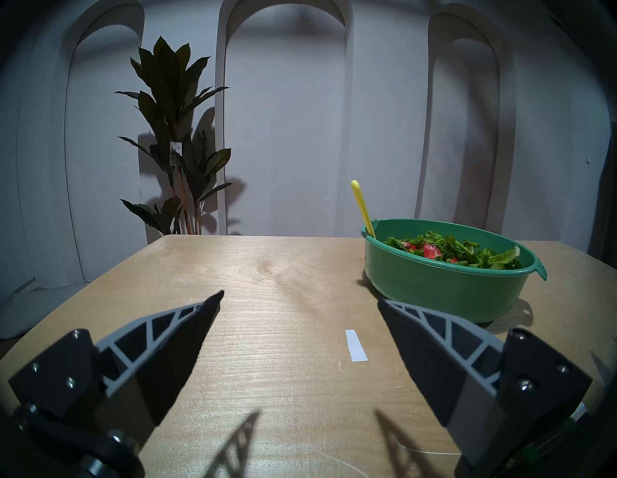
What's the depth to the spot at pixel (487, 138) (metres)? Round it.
1.62 m
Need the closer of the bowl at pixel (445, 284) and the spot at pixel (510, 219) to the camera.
The bowl at pixel (445, 284)
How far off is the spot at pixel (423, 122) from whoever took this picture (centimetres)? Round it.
138 cm
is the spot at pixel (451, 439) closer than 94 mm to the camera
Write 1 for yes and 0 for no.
0
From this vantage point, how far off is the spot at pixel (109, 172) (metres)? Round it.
1.49 m
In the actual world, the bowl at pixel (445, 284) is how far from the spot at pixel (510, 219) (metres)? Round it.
2.03 m
